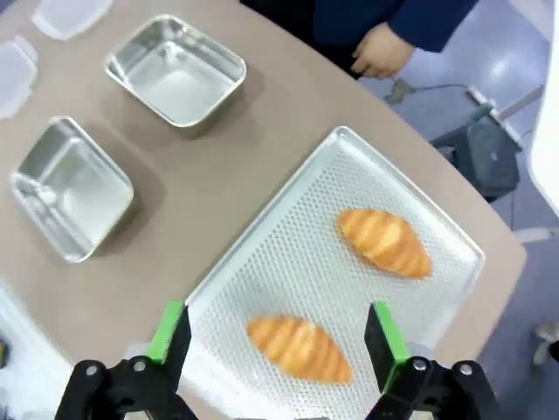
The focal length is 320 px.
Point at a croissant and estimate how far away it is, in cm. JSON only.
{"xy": [381, 235], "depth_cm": 37.1}
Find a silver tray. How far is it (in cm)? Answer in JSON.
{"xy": [290, 266], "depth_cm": 39.9}
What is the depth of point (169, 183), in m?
0.400
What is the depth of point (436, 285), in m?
0.415
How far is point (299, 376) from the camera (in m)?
0.346
